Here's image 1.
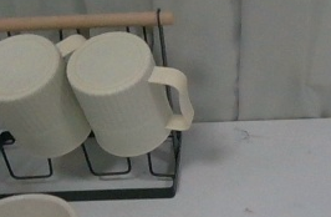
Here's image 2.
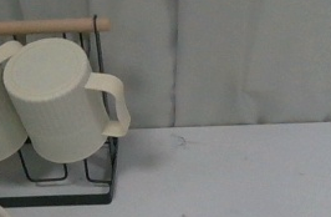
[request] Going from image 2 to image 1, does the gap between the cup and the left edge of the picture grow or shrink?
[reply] Grow.
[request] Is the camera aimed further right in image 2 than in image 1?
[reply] Yes.
